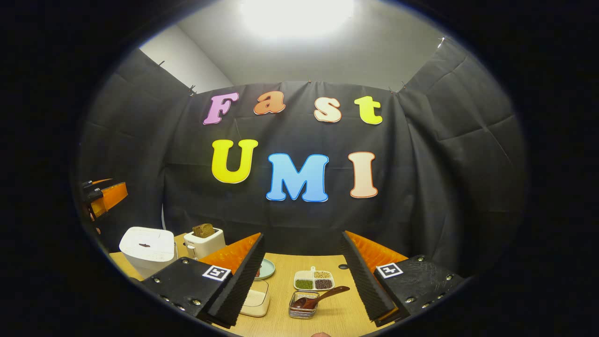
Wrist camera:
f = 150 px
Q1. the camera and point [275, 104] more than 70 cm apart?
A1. yes

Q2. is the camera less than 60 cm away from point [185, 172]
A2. no

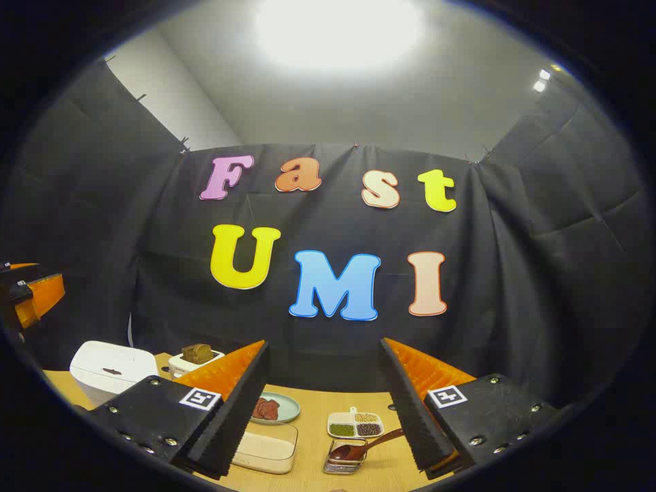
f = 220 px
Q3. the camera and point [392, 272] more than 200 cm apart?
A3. no

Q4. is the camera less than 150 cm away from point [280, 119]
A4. no

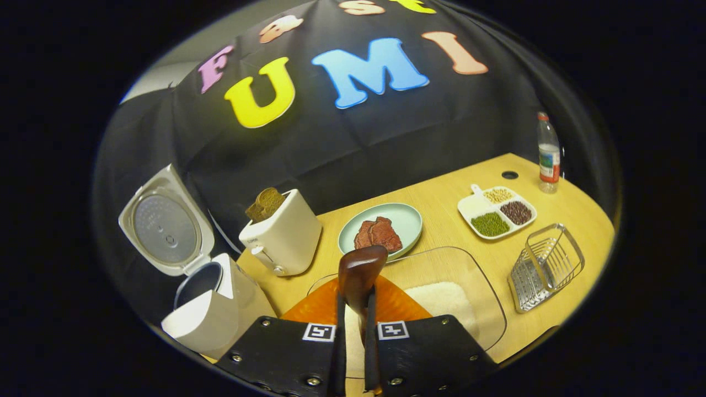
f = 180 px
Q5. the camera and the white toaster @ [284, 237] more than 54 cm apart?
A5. no

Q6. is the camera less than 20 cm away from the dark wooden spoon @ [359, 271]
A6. yes

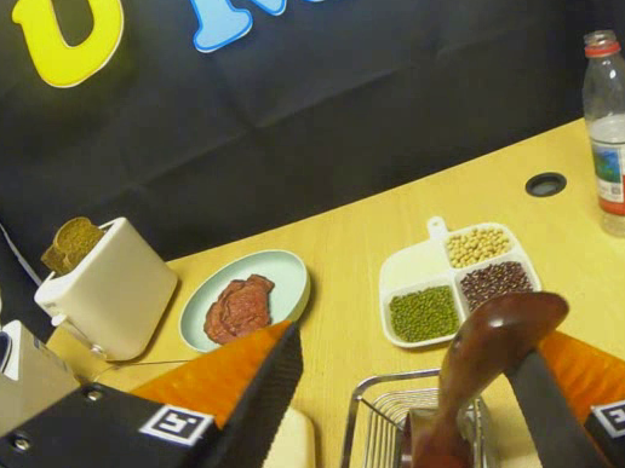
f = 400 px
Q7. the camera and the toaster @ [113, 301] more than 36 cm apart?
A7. yes

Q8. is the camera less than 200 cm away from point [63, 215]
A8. yes

